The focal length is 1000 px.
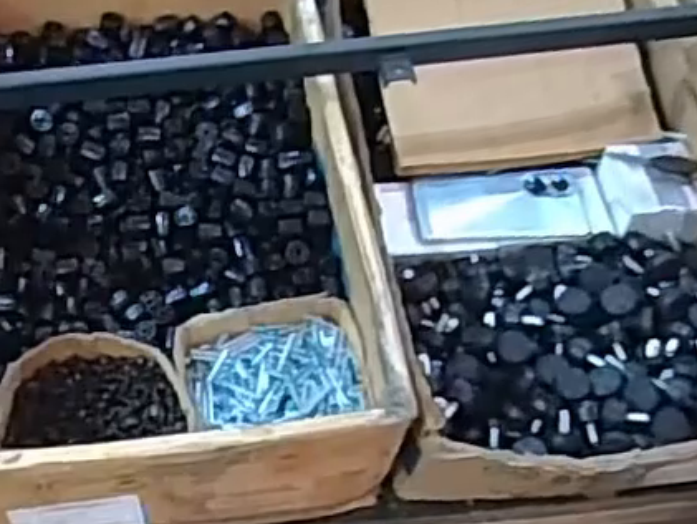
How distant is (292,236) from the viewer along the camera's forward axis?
92.3 centimetres

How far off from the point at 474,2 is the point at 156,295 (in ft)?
1.465

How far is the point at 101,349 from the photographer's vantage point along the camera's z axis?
2.783ft

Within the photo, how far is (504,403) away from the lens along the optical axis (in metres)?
0.845

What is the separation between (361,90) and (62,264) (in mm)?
332

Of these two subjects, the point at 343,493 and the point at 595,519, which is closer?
the point at 343,493

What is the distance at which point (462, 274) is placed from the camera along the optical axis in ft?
2.979

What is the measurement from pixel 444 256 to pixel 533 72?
19.8cm

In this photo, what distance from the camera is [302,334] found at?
0.889 m

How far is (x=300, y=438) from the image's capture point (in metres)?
0.728

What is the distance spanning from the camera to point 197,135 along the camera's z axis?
38.48 inches

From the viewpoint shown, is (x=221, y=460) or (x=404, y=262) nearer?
(x=221, y=460)

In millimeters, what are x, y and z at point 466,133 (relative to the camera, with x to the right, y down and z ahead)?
(111, -123, 975)

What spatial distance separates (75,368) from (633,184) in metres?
0.538

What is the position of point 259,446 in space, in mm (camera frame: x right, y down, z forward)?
(-64, 132, 717)

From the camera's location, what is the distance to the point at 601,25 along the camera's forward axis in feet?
3.233

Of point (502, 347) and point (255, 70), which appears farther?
point (255, 70)

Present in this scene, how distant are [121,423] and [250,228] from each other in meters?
0.227

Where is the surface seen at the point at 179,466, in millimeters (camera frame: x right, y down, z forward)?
(-122, 148, 715)

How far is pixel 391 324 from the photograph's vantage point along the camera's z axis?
0.776 m

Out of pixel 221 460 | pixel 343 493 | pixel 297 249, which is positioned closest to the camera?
pixel 221 460

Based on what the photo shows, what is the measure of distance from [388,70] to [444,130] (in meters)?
0.116

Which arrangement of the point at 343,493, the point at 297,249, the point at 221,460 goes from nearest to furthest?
the point at 221,460, the point at 343,493, the point at 297,249
